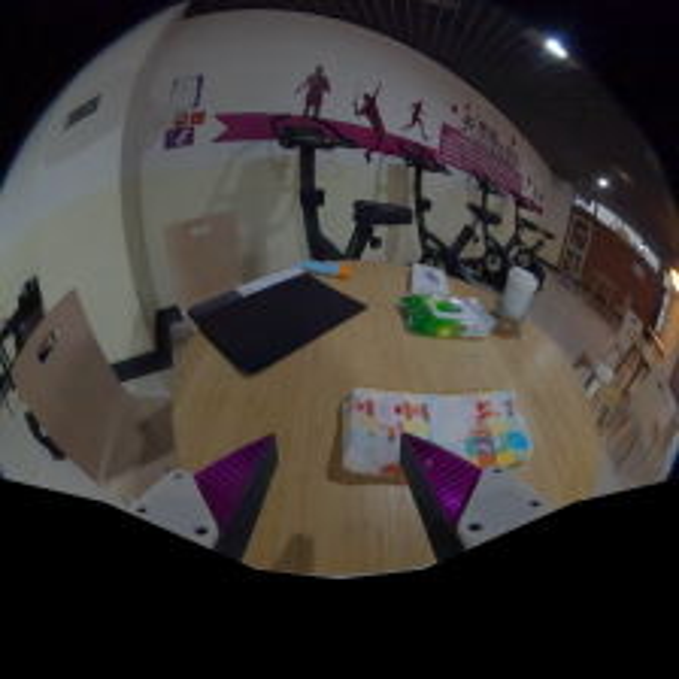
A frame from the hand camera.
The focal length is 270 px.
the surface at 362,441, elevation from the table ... 2.6 cm.
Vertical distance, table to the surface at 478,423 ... 1.8 cm.
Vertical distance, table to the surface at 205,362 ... 0.0 cm.
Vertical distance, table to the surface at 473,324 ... 3.2 cm.
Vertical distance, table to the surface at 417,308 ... 2.8 cm.
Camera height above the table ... 29.9 cm.
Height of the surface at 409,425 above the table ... 2.1 cm.
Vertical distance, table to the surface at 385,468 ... 1.9 cm.
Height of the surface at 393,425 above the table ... 2.3 cm.
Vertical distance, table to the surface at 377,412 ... 2.4 cm.
